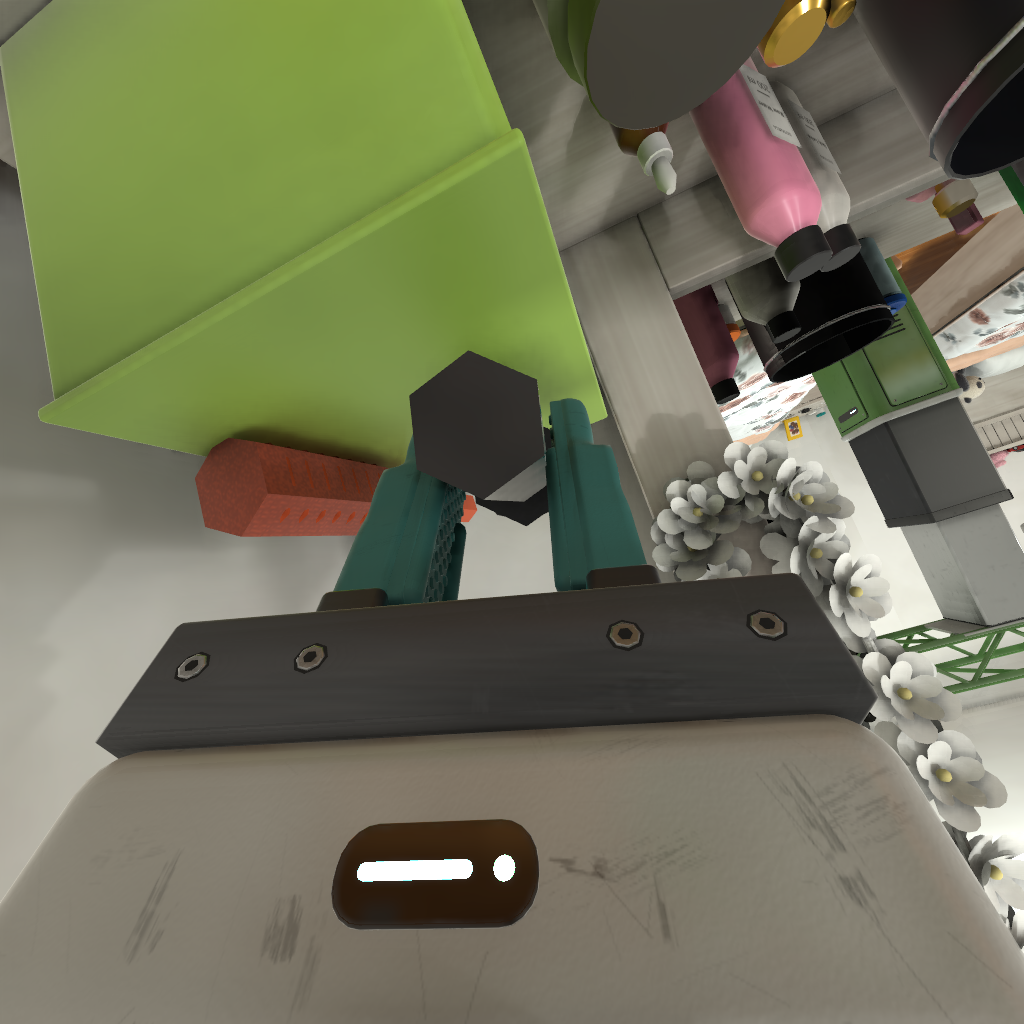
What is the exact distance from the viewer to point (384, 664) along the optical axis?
6.3 centimetres

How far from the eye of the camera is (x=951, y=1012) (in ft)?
0.107

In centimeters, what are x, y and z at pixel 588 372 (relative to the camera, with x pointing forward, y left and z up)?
(29.8, -4.9, 8.9)

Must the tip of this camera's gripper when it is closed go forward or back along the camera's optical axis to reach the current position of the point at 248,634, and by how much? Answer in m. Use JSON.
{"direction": "back", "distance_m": 0.082}

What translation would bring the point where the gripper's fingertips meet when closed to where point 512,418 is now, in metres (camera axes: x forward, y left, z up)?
(-0.059, -0.002, -0.003)

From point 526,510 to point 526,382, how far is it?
0.134m

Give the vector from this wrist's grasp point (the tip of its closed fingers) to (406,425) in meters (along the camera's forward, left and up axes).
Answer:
(0.135, 0.063, 0.032)

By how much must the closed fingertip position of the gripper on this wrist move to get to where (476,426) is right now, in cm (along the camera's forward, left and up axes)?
(-5.9, 0.5, -0.4)

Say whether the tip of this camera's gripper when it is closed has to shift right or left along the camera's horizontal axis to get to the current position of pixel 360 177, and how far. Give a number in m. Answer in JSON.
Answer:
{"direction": "left", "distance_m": 0.046}

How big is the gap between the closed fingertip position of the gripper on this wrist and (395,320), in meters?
0.080

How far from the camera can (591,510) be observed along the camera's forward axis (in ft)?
0.317

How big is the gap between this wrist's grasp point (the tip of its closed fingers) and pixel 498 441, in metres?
0.059

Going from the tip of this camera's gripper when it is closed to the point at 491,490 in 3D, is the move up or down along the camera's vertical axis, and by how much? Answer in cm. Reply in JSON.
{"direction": "down", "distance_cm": 1.7}

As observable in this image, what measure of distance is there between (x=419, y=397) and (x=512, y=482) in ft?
0.085

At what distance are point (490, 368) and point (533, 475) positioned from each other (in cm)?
3.4

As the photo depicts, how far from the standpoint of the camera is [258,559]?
0.407 meters

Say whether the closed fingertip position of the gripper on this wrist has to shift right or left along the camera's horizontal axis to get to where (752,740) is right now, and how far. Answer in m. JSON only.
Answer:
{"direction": "right", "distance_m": 0.027}

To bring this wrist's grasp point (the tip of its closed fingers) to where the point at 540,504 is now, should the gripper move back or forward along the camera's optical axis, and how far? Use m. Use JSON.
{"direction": "forward", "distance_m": 0.071}

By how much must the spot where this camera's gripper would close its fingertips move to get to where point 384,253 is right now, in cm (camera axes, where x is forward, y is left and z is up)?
(0.1, 4.0, 6.3)

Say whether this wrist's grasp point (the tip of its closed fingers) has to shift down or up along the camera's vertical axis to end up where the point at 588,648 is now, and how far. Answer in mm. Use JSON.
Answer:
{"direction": "down", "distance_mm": 39}
